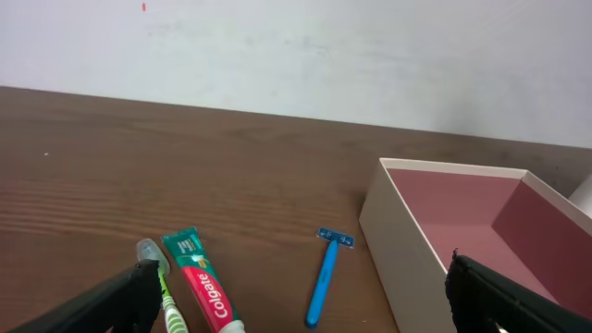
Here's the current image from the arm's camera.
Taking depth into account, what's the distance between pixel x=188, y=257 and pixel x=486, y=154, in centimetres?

They're about 59.0 centimetres apart.

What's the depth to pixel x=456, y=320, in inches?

That's 3.6 inches.

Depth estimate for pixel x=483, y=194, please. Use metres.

The depth is 0.366 metres.

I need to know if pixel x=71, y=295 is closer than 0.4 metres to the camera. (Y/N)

Y

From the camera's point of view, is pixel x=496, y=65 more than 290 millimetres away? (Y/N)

Y

